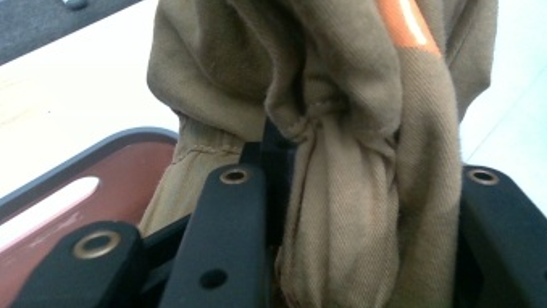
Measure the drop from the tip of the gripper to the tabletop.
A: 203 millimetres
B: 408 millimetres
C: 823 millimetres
A
